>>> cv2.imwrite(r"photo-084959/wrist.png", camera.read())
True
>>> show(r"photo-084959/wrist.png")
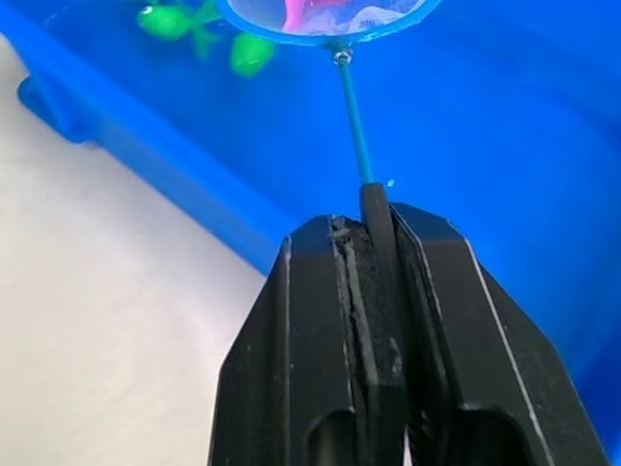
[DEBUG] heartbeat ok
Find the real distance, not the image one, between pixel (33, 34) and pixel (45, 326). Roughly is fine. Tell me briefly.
Roughly 120 millimeters.
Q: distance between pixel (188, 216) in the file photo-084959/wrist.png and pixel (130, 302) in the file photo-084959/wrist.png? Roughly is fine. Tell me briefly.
approx 47 millimeters
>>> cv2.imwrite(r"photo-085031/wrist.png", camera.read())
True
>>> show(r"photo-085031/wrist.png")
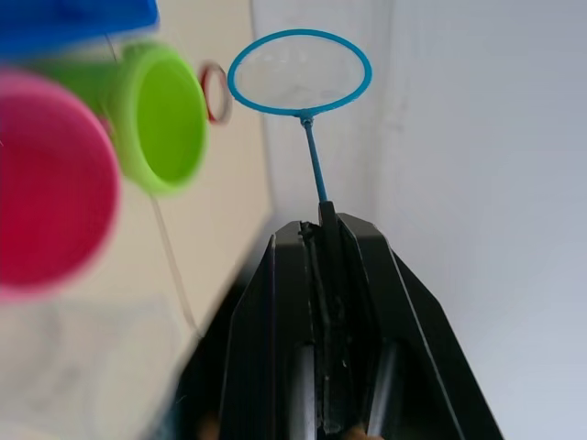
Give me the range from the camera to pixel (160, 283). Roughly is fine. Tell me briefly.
It's 450 millimeters away.
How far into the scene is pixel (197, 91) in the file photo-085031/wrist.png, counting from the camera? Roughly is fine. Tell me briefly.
Roughly 310 millimeters from the viewpoint.
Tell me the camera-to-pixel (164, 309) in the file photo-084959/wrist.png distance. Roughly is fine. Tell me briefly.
It's roughly 257 millimeters from the lens.
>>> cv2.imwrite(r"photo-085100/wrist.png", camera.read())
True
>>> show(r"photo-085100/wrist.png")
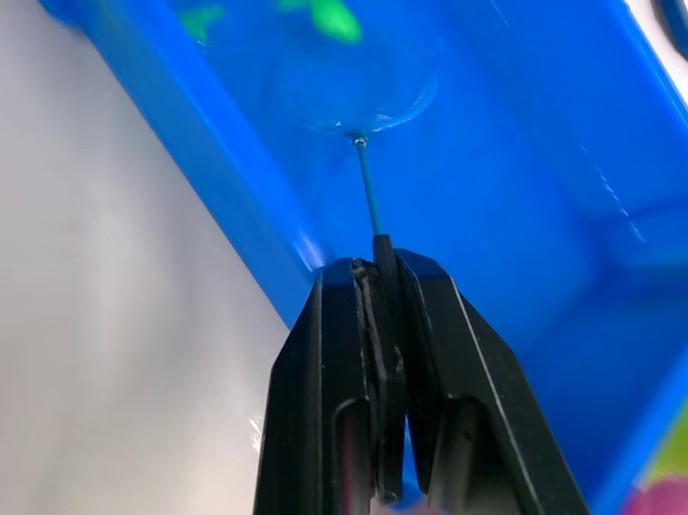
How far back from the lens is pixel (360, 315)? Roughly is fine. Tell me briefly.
It's 71 millimeters away.
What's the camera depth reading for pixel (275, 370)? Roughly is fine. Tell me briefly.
It's roughly 64 millimeters from the lens.
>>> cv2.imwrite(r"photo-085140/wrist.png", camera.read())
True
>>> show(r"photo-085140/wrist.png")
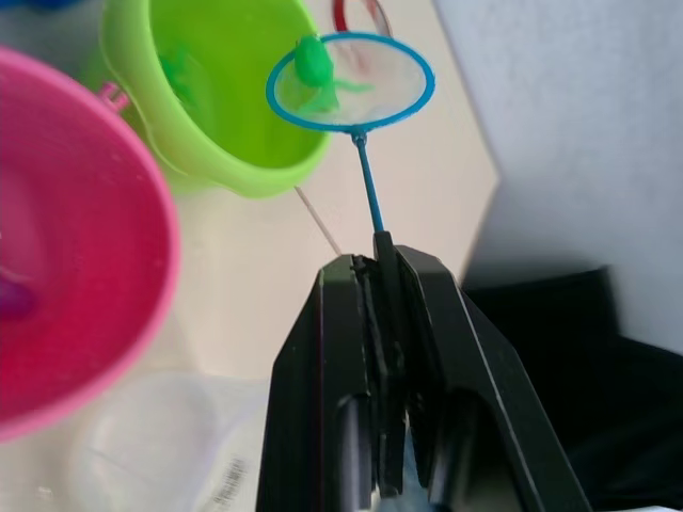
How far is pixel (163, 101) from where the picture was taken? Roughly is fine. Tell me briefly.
Around 166 millimeters.
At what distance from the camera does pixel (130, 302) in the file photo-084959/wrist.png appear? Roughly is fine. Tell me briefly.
Depth: 258 millimeters.
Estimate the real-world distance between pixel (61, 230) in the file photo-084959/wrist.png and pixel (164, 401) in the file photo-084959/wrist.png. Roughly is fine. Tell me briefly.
Straight line: 93 millimeters.
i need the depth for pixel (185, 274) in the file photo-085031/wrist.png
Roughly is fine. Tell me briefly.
I'd say 510 millimeters.
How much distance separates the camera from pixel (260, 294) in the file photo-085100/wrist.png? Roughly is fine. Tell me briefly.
Maybe 175 millimeters.
